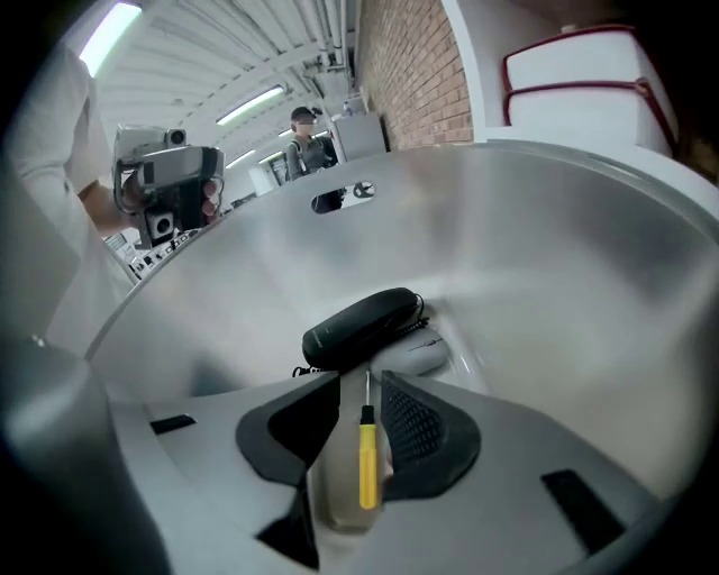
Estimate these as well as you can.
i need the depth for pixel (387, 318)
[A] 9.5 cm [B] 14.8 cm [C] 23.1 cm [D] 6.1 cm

C

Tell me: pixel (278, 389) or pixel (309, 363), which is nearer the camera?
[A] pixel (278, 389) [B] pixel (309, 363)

A

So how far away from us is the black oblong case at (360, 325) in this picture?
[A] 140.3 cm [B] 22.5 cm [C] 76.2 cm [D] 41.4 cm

B

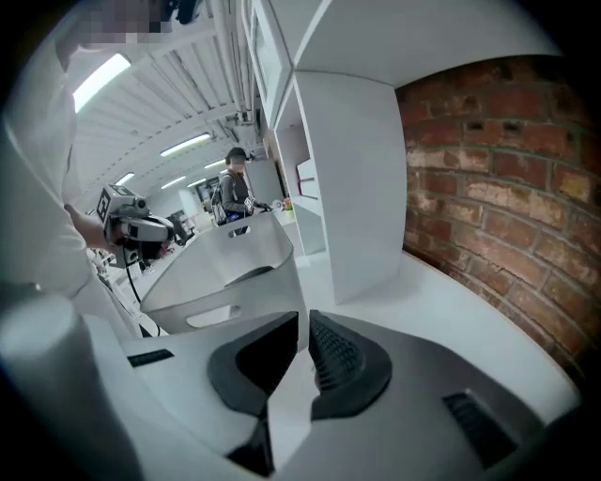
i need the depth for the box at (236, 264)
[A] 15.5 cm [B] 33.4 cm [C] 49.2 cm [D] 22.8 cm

C

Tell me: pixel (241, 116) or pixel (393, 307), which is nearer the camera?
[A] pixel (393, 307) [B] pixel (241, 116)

A

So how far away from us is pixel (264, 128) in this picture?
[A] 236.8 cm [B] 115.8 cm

A

